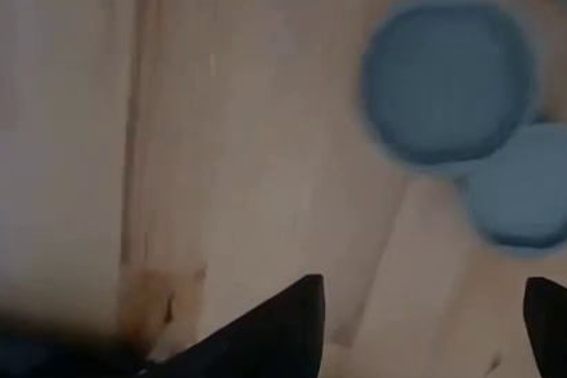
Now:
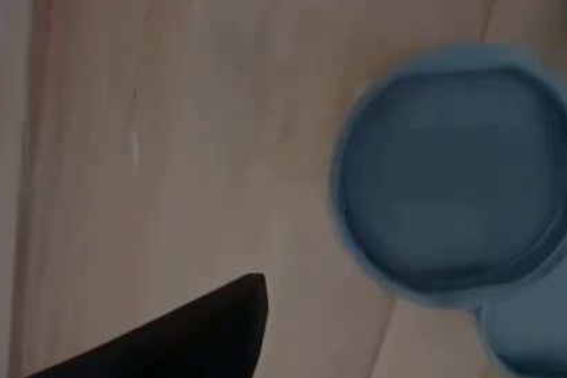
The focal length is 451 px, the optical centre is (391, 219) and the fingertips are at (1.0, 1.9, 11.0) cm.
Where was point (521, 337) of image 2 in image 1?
[498, 215]
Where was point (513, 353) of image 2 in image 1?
[492, 221]
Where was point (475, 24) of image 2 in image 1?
out of view
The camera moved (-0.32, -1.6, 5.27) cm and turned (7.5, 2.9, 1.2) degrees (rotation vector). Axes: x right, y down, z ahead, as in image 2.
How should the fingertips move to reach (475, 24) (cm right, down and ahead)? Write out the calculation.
In image 1: out of view, so can't triangulate
Depth by eye ~ 15.2 cm
Right of the camera = (x - centre x) * depth / focal length = (475 - 391) * 15.2 / 451 = 2.8 cm
Down from the camera = (y - centre y) * depth / focal length = (24 - 219) * 15.2 / 451 = -6.6 cm
Offset = (right, down, depth) - fingertips = (2.8, -6.6, 15.2) - (1.0, 1.9, 11.0) = (1.8, -8.5, 4.2) cm
Is that point where the fingertips would close? no
